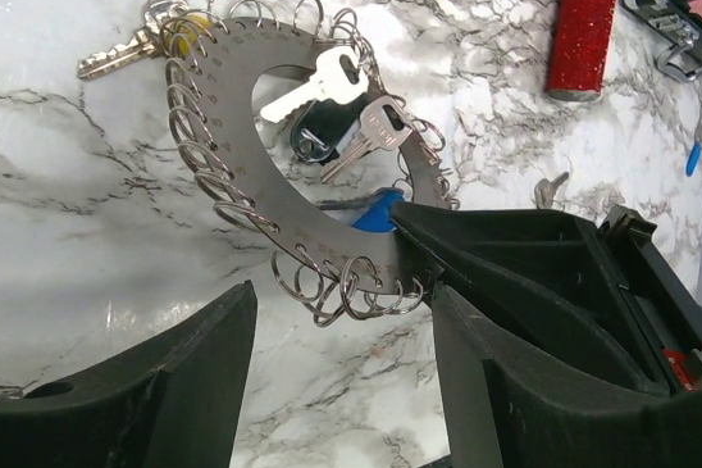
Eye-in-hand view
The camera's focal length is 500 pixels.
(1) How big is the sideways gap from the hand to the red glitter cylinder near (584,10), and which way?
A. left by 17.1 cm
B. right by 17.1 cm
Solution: B. right by 17.1 cm
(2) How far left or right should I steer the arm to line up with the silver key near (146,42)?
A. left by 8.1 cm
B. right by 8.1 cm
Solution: A. left by 8.1 cm
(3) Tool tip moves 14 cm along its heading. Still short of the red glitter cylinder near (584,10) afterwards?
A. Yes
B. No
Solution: A. Yes
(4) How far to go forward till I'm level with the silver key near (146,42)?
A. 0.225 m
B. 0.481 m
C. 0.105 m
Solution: C. 0.105 m
